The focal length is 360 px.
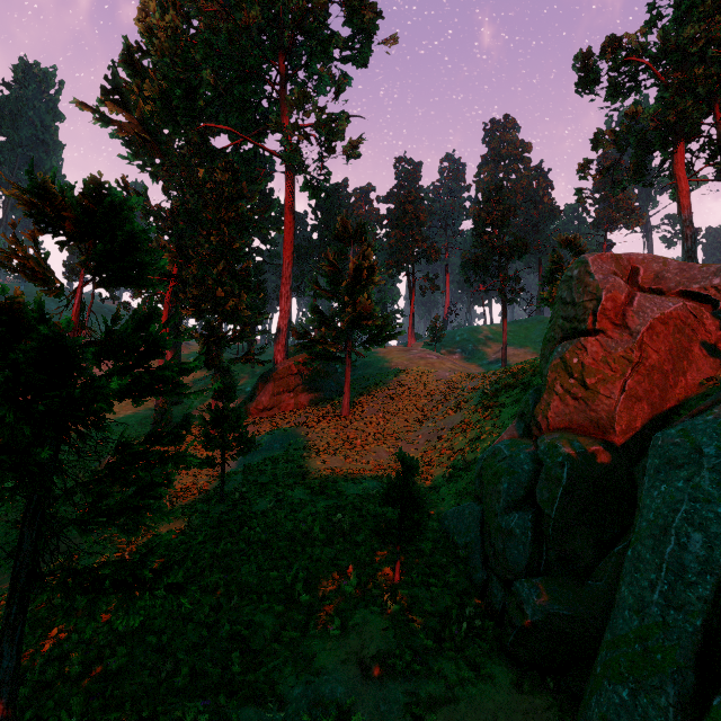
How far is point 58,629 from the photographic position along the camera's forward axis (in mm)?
10383

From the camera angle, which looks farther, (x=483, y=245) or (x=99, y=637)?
(x=483, y=245)

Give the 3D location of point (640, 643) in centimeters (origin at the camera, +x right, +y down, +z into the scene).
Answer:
(454, 459, 584)

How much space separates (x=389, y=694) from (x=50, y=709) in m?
7.18

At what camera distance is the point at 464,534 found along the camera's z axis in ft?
40.6

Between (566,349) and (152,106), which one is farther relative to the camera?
(152,106)

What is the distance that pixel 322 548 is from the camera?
11992 mm

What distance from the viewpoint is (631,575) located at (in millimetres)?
6684

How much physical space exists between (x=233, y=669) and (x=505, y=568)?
705 centimetres

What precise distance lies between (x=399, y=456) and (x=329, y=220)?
58692mm

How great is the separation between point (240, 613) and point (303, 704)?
306 centimetres

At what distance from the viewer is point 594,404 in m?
11.1

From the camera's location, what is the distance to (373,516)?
10.2m

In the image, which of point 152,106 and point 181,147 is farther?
point 152,106

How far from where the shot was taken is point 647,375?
10633mm

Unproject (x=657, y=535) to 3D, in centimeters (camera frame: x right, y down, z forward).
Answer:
(544, 321, 660)

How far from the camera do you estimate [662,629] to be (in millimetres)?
5723

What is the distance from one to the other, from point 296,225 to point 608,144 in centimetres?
5784

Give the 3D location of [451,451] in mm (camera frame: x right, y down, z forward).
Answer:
(4953, 4953, 19688)

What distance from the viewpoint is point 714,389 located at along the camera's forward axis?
33.8 ft

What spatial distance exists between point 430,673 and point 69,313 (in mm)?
93250

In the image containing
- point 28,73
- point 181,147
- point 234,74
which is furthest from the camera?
point 28,73

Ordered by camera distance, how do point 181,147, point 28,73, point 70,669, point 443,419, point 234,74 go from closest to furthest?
point 70,669, point 443,419, point 181,147, point 234,74, point 28,73
